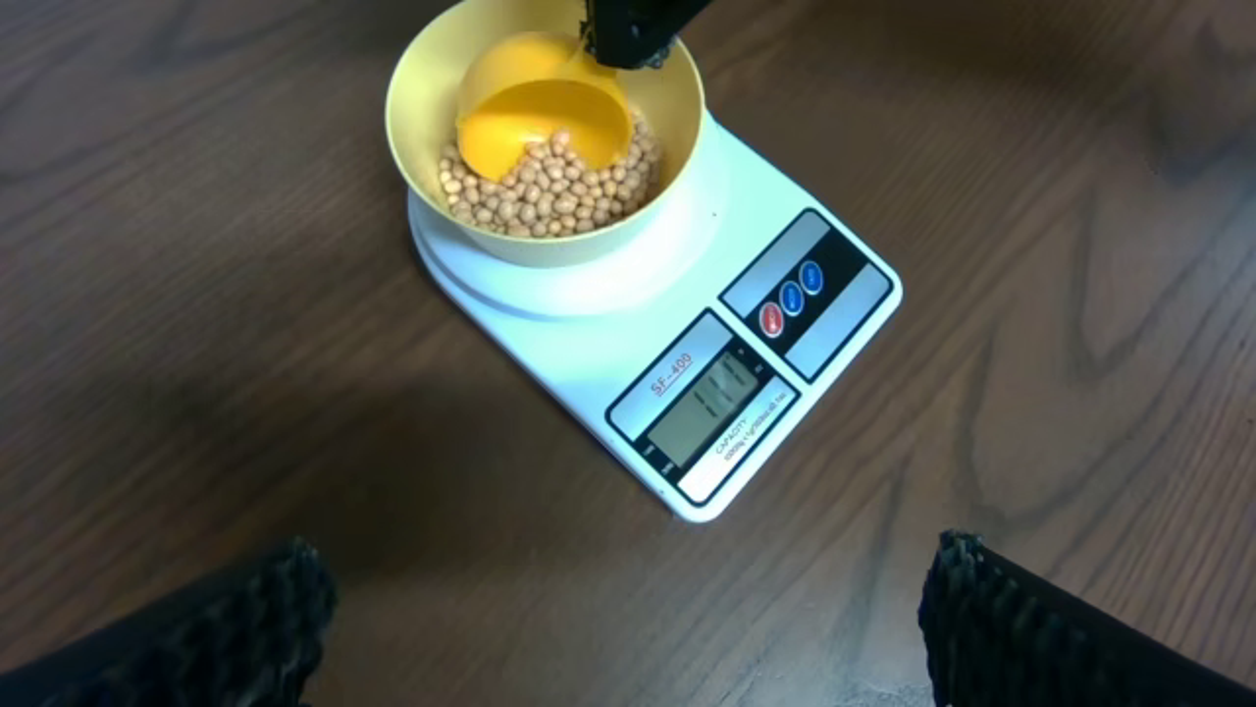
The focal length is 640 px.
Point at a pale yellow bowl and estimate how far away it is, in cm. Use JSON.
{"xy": [648, 91], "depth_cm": 27.0}
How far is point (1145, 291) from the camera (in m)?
0.319
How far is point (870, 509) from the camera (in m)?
0.272
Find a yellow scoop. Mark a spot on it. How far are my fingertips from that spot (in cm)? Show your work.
Where the fingertips would meet: at (626, 580), depth ≈ 9.5 cm
Yellow scoop: at (538, 89), depth ≈ 23.5 cm
Ahead = object depth - fingertip depth = 23.5 - 9.5 = 14.0 cm
Right of the fingertips ≈ -3.4 cm
Down from the fingertips ≈ -13.2 cm
Distance = sqrt(ahead^2 + right^2 + down^2) = sqrt(14.0^2 + (-3.4)^2 + (-13.2)^2) = 19.5 cm
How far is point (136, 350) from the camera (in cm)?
28.0
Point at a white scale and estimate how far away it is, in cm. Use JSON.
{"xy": [687, 336], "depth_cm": 27.4}
